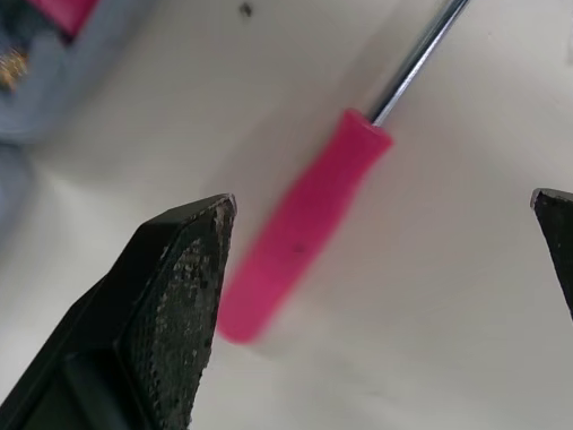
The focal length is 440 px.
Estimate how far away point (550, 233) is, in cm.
9.7
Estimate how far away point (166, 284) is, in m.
0.065
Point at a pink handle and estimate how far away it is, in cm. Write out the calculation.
Pixel: (304, 221)
Edge pixels: (273, 212), (323, 246)
Size in the image = √((323 − 273)² + (246 − 212)²) = 60 px
Real size ≈ 1.9 cm
Distance = focal length × real size / size in the image = 440 × 1.9 / 60 = 13.9 cm
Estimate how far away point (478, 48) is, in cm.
12.7
